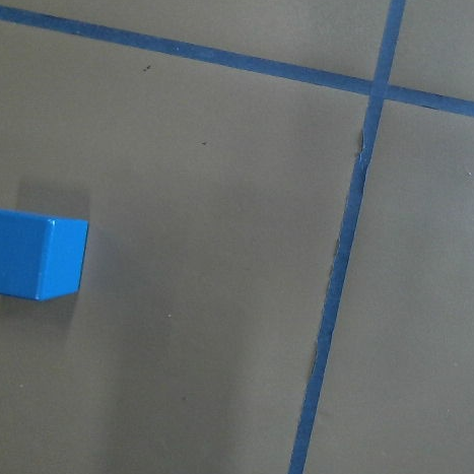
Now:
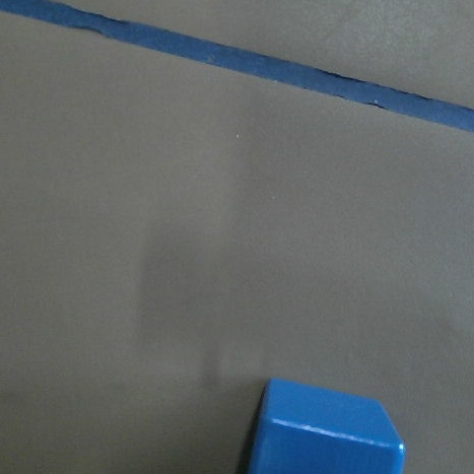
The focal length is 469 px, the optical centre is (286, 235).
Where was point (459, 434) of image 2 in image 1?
[138, 239]
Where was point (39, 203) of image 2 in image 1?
out of view
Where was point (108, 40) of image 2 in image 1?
out of view
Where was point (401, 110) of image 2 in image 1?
[93, 36]
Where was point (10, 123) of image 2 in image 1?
out of view
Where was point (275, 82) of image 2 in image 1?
[13, 22]
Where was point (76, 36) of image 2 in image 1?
out of view
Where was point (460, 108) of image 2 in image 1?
[130, 32]
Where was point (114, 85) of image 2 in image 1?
out of view
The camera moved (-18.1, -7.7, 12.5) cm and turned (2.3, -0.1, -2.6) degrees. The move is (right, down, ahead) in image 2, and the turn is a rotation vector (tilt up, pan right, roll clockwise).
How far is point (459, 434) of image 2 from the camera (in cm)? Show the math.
Same point in image 1: (138, 239)
Lens distortion: small
With the camera's turn undone = (138, 239) rotated by (-2.3, 0.1, 2.6) degrees = (138, 251)
Disparity in x = 138 - 459 = -321 px
Pixels from centre = 138 - 286 = -148 px
Depth = (focal length · move right - pixels from centre · move ahead) / disparity = (469 · (-18.1) - (-148) · 12.5) / (-321) = (-8488.9 - (-1850)) / (-321) = -6638.9 / (-321) = 20.7 cm
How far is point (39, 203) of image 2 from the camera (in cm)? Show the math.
Same point in image 1: out of view, so can't triangulate
Depth ≈ 21.0 cm
